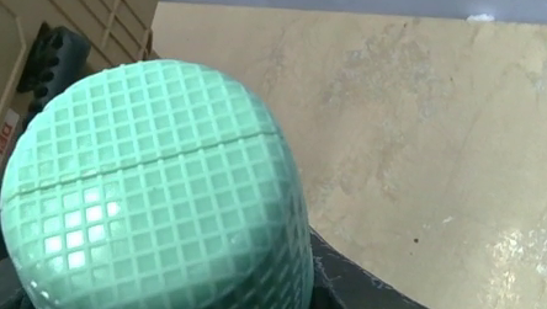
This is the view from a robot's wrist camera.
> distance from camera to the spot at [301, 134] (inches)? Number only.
23
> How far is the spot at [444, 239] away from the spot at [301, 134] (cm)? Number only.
18
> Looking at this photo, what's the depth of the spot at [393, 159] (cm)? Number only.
52
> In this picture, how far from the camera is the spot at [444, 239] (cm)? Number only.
47
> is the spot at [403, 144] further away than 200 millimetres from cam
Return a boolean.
true
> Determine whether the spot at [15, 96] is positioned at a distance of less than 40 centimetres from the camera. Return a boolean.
true
